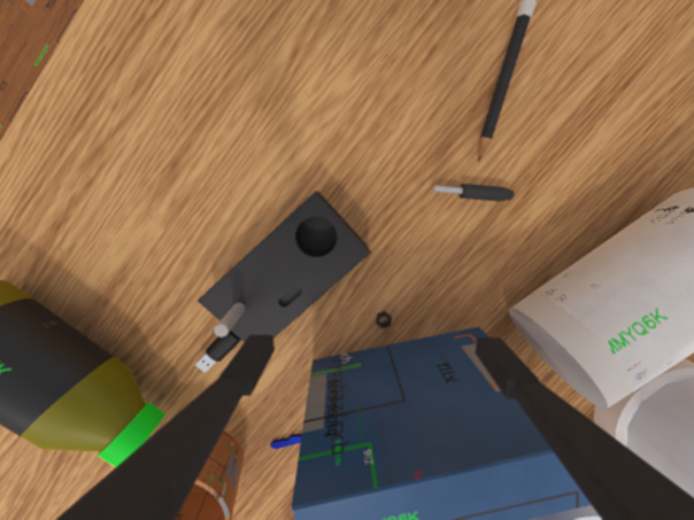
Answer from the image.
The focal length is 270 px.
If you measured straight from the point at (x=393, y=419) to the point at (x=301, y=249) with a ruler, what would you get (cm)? roughly 9.6 cm
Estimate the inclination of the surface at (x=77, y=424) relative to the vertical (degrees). roughly 54°
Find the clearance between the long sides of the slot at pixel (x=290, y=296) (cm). roughly 0.6 cm
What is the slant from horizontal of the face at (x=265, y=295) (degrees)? roughly 0°
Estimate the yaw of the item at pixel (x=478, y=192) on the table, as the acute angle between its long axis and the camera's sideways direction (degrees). roughly 4°
